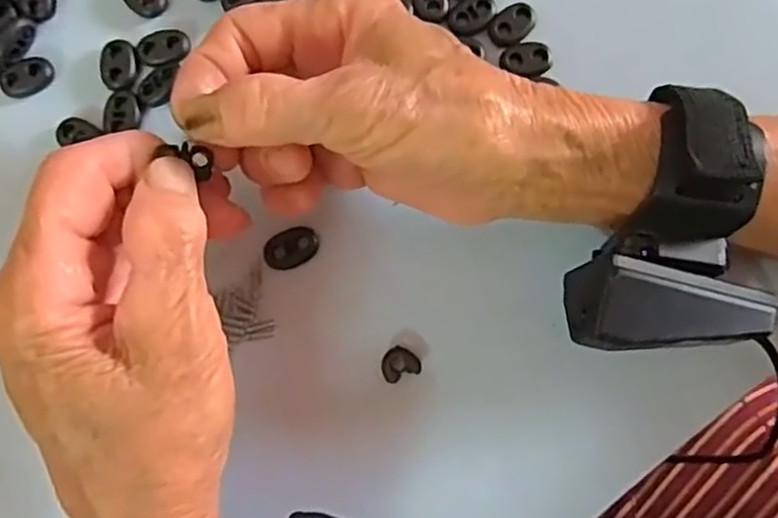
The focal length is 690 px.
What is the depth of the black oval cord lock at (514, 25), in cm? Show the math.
Opposite edges: (490, 41), (533, 10)
True size ≈ 2.2 cm
Size in the image = sqrt((533 - 490)^2 + (41 - 10)^2) = 53 px
Distance from the camera = focal length * true size / size in the image = 690 * 2.2 / 53 = 28.6 cm
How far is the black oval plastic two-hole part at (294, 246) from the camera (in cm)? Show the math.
Opposite edges: (263, 249), (319, 248)
True size ≈ 2.3 cm
Size in the image = sqrt((319 - 263)^2 + (249 - 248)^2) = 56 px
Distance from the camera = focal length * true size / size in the image = 690 * 2.3 / 56 = 28.3 cm
